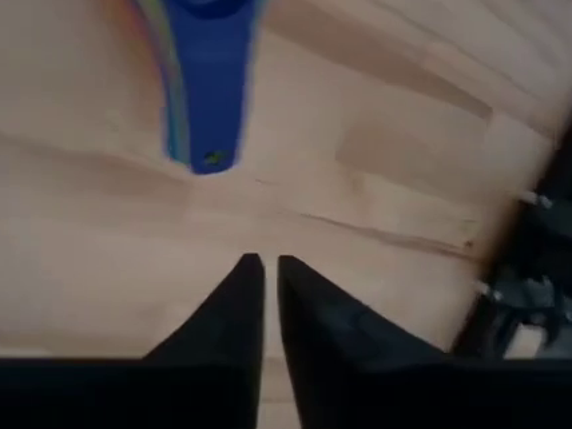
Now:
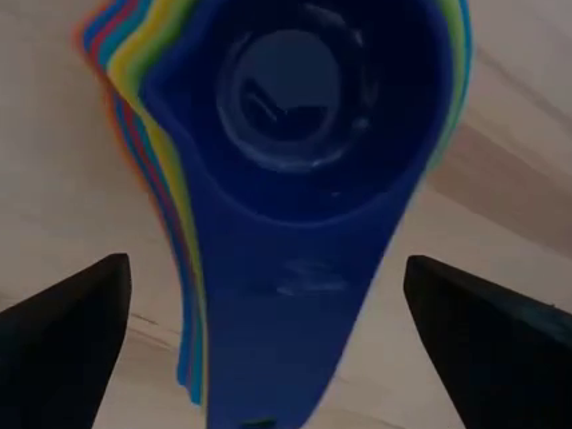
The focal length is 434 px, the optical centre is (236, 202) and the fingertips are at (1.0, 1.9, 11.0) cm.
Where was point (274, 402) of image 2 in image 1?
[216, 137]
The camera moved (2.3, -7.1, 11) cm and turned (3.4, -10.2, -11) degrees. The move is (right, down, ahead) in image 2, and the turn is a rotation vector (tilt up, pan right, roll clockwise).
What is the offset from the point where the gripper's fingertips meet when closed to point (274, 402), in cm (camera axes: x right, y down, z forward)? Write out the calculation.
Match in image 1: (216, 137)
Lens distortion: small
Without the rotation = (216, 137) rotated by (-3.4, 10.2, 11) degrees = (303, 167)
Shift in y = 167 - 402 = -235 px
Pixels from centre = 167 - 202 = -35 px
Depth = (focal length · move down - pixels from centre · move ahead) / shift = (434 · (-7.1) - (-35) · 11) / (-235) = (-3081.4 - (-385)) / (-235) = -2696.4 / (-235) = 11.5 cm
Right of the camera = (x - centre x) · depth / focal length = (274 - 236) · 11.5 / 434 = 1.0 cm
Down from the camera = (y - centre y) · depth / focal length = (402 - 202) · 11.5 / 434 = 5.3 cm
From the fingertips = (right, down, depth) - fingertips = (1.0, 5.3, 11.5) - (1.0, 1.9, 11.0) = (0.0, 3.4, 0.5) cm
If I closed now, would that point be between the fingertips? no
